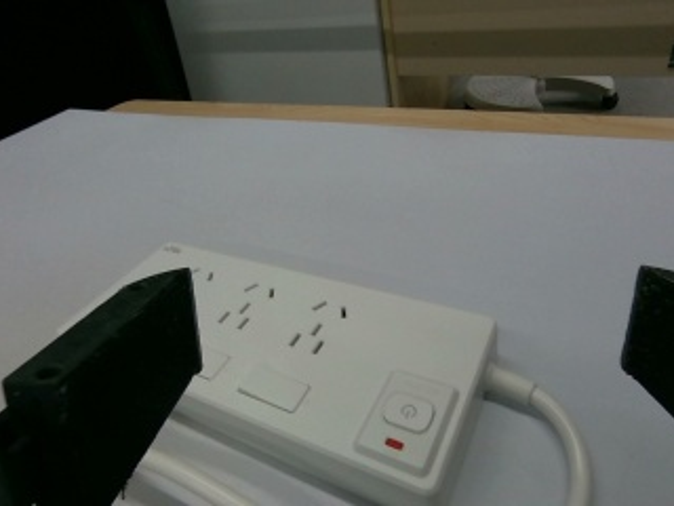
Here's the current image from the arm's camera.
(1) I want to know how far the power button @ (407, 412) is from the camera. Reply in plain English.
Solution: The power button @ (407, 412) lies at roughly 17.0 cm from the camera.
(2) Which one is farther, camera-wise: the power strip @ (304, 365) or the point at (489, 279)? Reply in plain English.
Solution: Of the pair the power strip @ (304, 365) and the point at (489, 279), the one farther out is the point at (489, 279).
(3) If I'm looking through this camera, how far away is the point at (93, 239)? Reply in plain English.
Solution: Measured from the camera, the point at (93, 239) is 37.3 cm away.
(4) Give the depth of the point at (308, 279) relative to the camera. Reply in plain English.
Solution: The depth of the point at (308, 279) is 24.6 cm.
